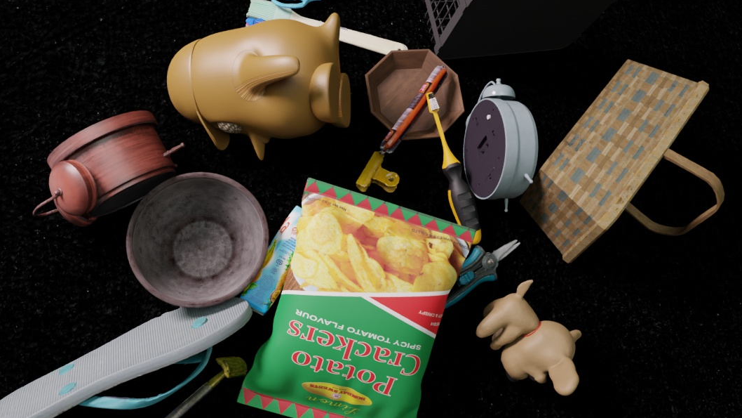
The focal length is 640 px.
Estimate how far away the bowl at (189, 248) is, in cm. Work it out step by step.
Edge pixels: (126, 239), (269, 239)
True size ≈ 15.8 cm
Size in pixels = 269 − 126 = 143 px
Distance from the camera = focal length × true size ÷ size in pixels = 640 × 15.8 ÷ 143 = 70.7 cm
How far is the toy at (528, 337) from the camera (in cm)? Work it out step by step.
Edge pixels: (492, 301), (575, 389)
True size ≈ 14.0 cm
Size in pixels = √((575 − 492)² + (389 − 301)²) = 121 px
Distance from the camera = focal length × true size ÷ size in pixels = 640 × 14.0 ÷ 121 = 74.0 cm
